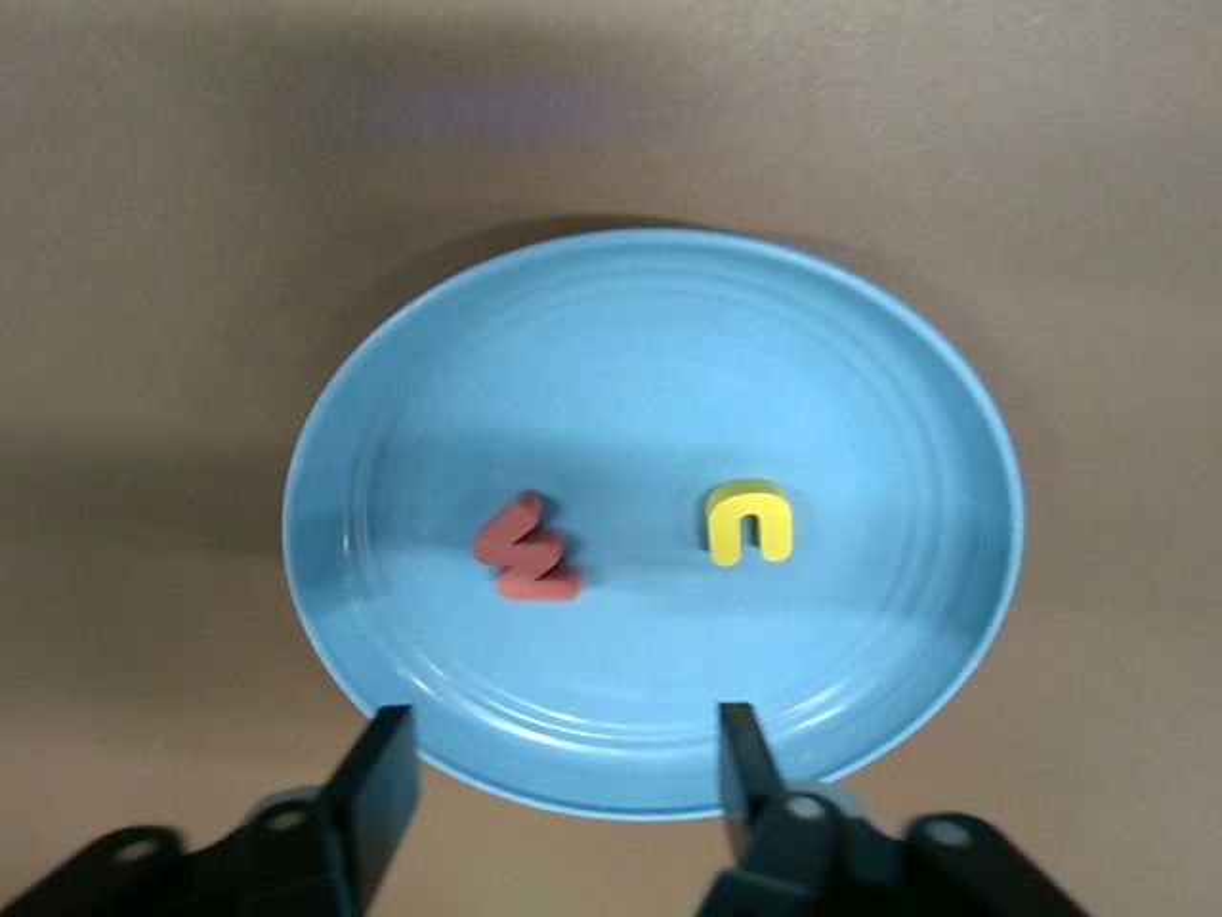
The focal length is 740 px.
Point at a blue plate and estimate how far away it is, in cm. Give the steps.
Position in the image: (881, 383)
Edges: (283, 525), (1022, 525)
Span in the image = 1022 - 283 = 739 px
Physical span ~ 19.1 cm
Distance from the camera = focal length * physical span / span in the image = 740 * 19.1 / 739 = 19.1 cm
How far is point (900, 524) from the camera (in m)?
0.21
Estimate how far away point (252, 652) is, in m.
0.25
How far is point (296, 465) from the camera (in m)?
0.18
